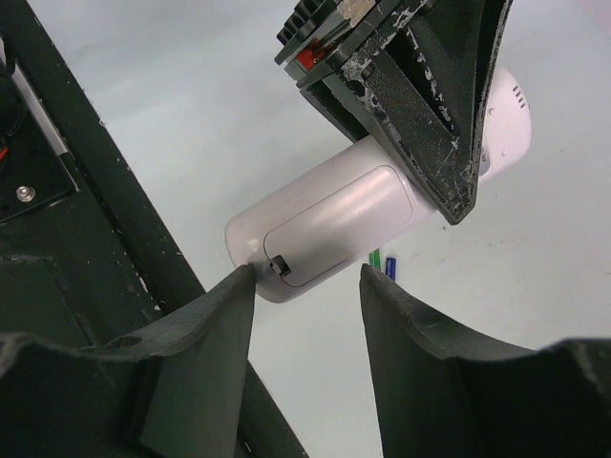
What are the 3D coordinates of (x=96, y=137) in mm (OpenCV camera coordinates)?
(-212, -93, 369)

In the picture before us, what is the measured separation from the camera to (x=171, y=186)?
1.190 ft

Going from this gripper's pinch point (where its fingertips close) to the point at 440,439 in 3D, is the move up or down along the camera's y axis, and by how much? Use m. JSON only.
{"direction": "down", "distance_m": 0.020}

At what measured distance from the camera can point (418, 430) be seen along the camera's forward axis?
0.07 metres

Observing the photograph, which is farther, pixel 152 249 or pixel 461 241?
pixel 461 241

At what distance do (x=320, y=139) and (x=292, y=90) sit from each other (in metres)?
0.07

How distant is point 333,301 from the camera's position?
361 mm

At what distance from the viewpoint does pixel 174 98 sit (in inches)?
15.43

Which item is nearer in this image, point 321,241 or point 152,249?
point 321,241

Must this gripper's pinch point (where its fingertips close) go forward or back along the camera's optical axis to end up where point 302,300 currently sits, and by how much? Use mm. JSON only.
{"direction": "forward", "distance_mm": 207}

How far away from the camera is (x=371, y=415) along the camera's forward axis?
335 millimetres

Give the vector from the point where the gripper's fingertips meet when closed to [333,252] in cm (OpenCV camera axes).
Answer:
(1.1, -0.8, 0.0)

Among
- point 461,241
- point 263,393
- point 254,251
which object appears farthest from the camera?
point 461,241

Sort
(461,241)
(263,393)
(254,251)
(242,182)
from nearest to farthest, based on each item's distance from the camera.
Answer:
(254,251)
(263,393)
(242,182)
(461,241)

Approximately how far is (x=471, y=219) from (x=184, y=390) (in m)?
0.41

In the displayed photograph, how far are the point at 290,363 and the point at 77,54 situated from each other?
38.3 centimetres

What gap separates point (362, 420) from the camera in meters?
0.33

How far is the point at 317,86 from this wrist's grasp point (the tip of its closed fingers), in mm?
77

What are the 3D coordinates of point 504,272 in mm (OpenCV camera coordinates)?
(212, 45, 404)

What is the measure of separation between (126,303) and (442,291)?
30.2 centimetres

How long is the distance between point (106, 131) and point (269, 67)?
189mm

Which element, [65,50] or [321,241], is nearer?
[321,241]

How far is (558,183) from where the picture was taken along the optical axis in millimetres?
456

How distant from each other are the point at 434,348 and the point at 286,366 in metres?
0.29

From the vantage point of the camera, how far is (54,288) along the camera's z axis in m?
0.31

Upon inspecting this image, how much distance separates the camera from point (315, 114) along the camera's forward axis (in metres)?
0.42

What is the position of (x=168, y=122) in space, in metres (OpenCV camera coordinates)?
(-0.145, -0.112, 0.382)
